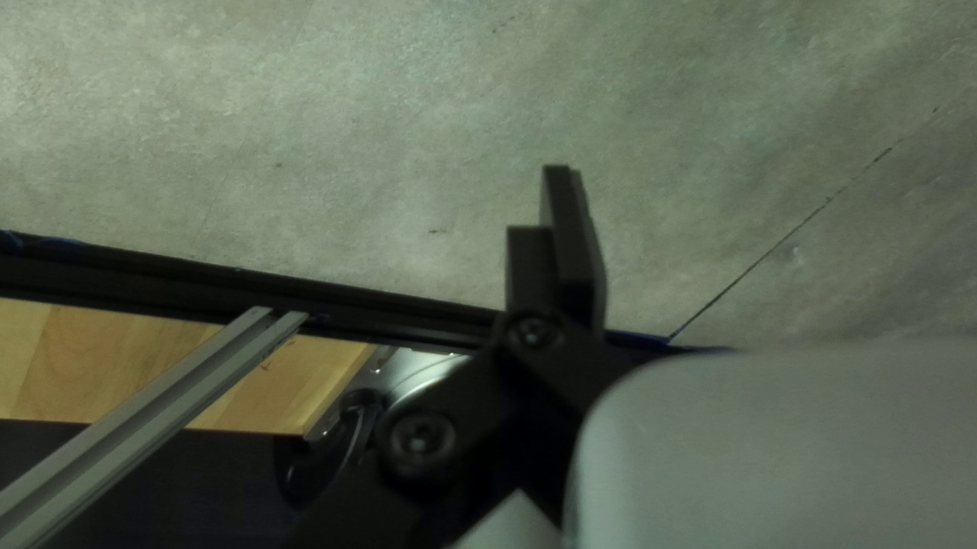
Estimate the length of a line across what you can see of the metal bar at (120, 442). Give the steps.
Real size ≈ 2.1 cm
Edges: (103, 417), (136, 464)
Size in pixels = √((136 - 103)² + (464 - 417)²) = 57 px
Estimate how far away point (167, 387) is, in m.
0.30
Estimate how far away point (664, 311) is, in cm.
47.0
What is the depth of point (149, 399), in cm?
29.4
